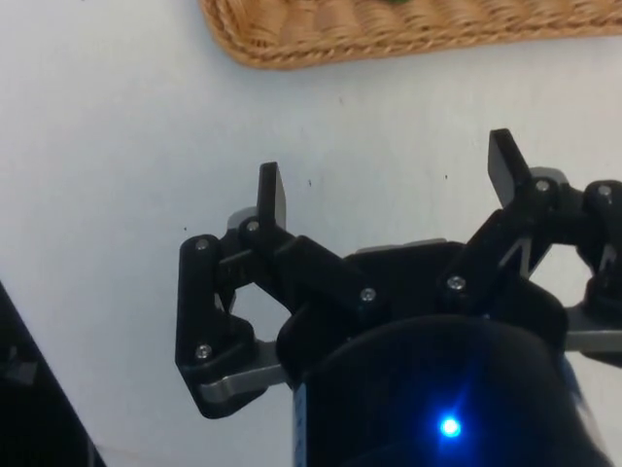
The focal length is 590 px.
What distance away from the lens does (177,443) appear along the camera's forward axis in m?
0.622

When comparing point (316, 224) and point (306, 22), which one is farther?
point (316, 224)

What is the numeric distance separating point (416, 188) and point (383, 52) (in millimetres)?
138

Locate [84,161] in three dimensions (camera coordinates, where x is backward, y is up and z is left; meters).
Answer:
(-0.464, 0.064, 0.179)

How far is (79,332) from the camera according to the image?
55.3cm

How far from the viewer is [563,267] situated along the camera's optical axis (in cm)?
48.8

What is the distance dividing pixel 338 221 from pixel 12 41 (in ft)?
0.887

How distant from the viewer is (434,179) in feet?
1.493

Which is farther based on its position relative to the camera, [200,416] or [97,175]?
[200,416]

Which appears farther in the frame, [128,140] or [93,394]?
[93,394]

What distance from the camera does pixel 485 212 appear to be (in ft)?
1.532

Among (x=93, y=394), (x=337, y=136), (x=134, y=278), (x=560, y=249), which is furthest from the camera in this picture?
(x=93, y=394)

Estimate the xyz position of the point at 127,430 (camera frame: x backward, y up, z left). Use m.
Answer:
(-0.617, -0.193, 0.192)

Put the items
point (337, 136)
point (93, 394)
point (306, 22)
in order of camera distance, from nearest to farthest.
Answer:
point (306, 22), point (337, 136), point (93, 394)

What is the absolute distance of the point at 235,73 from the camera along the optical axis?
422mm

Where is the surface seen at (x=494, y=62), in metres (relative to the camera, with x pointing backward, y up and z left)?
(-0.409, 0.124, -0.124)

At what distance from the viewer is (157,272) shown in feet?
1.688

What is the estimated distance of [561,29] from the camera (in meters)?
0.337

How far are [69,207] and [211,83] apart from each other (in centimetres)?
16.3

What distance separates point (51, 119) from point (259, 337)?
0.251 meters

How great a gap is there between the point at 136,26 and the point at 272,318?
10.35 inches

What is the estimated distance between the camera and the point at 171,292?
525mm

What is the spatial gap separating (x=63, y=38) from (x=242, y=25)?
147mm
